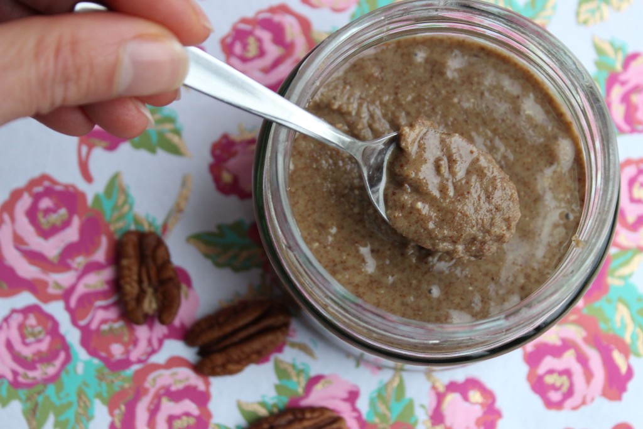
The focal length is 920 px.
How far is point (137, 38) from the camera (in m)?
0.224
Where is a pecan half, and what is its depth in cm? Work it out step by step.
Location: (238, 336)
Edge pixels: (199, 353), (288, 313)
Size in the image = sqrt((288 - 199)**2 + (353 - 313)**2) = 98 px
Real size ~ 3.2 cm
Depth = focal length * real size / size in the image = 920 * 3.2 / 98 = 30.0 cm
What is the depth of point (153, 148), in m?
0.311
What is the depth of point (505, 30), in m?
0.266
